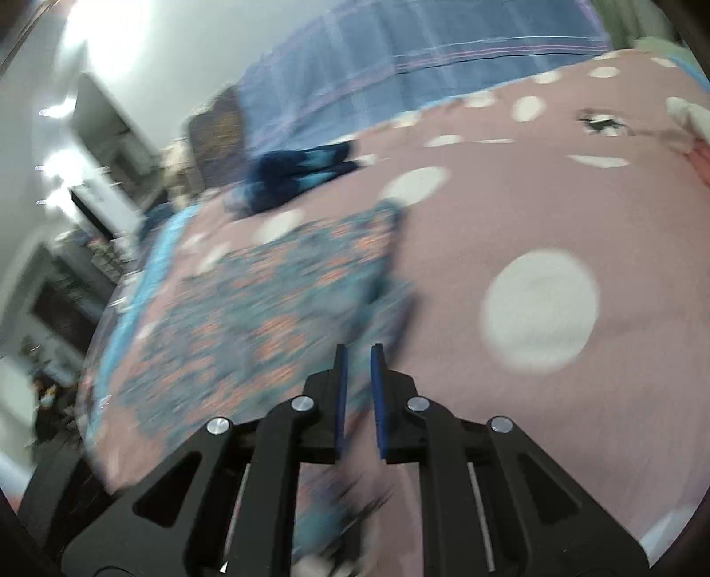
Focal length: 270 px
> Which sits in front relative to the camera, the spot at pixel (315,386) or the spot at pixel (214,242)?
The spot at pixel (315,386)
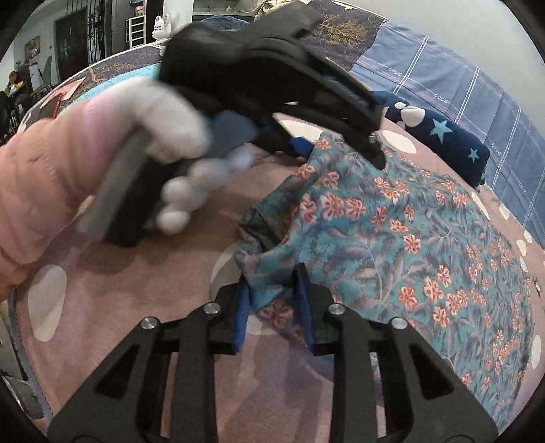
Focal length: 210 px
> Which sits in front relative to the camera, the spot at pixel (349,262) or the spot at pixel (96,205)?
The spot at pixel (96,205)
